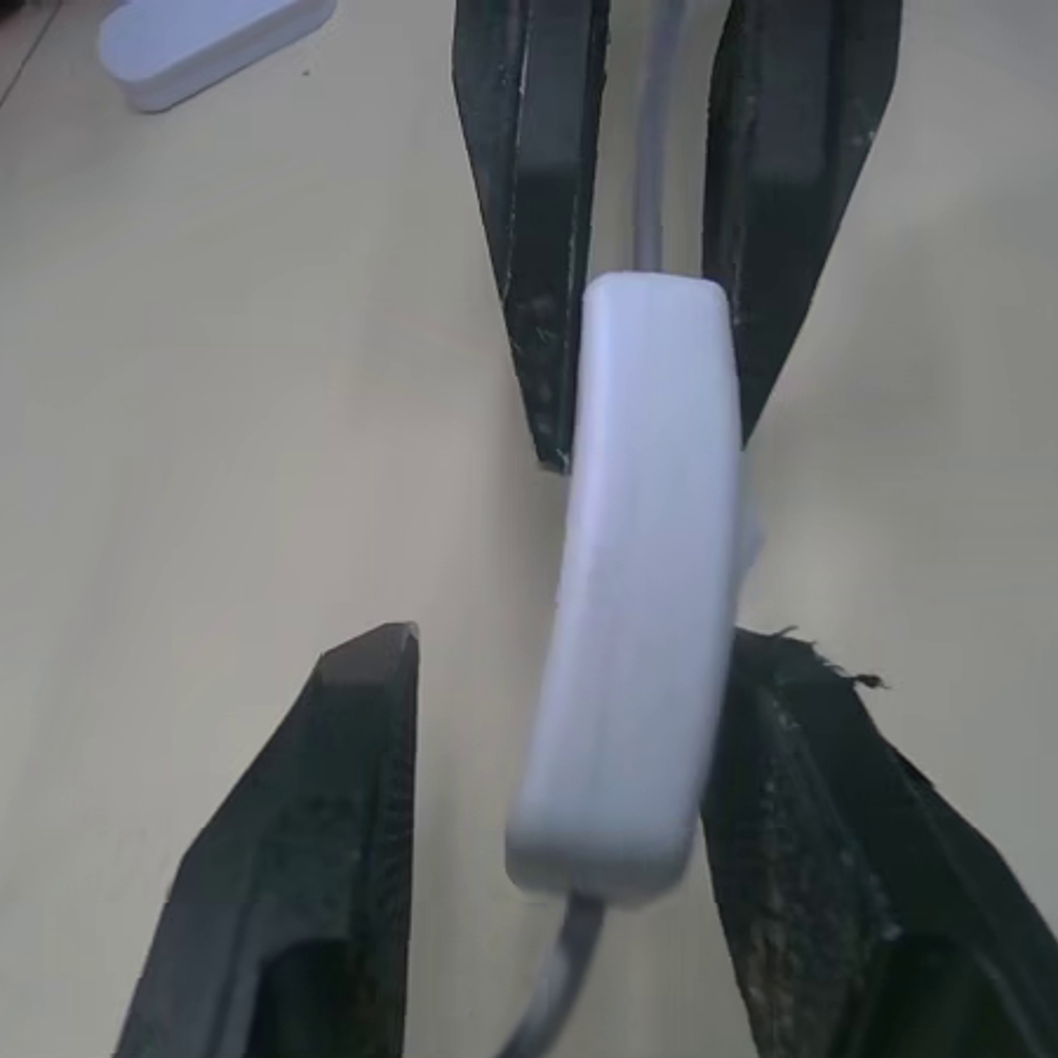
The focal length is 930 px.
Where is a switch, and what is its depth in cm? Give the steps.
Position in the image: (640, 591)
Edges: (594, 895), (688, 277)
Size in pixels = √((688 − 594)² + (895 − 277)²) = 625 px
Real size ≈ 5.3 cm
Distance = focal length × real size / size in pixels = 930 × 5.3 / 625 = 7.9 cm
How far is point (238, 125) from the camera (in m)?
0.27
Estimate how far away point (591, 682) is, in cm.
7.0
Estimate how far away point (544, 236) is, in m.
0.10
